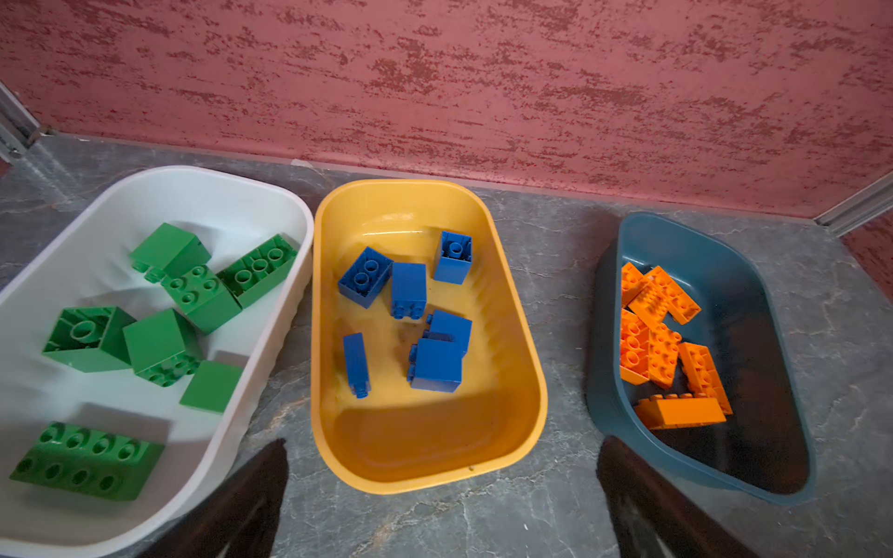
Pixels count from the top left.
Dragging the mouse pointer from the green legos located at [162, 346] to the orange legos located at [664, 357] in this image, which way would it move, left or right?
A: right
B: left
A
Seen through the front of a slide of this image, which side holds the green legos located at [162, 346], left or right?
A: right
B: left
B
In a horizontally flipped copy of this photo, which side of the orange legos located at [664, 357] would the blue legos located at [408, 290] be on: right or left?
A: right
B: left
A
